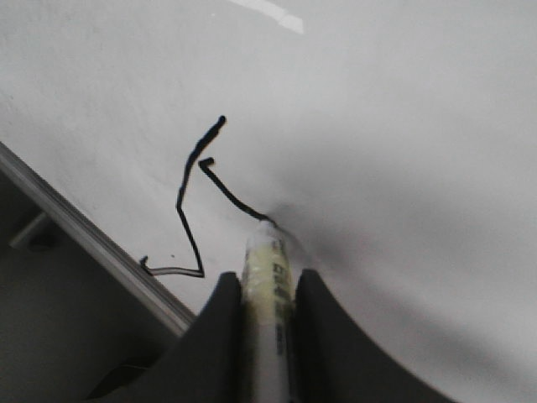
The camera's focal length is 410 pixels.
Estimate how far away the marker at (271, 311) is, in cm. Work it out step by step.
Physical size ~ 1.1 cm
Opposite edges: (244, 311), (291, 311)
Apparent size = 291 - 244 = 47 px
Depth = focal length * physical size / apparent size = 410 * 1.1 / 47 = 9.6 cm
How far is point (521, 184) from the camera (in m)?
0.136
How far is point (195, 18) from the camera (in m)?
0.181
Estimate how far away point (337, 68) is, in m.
0.155
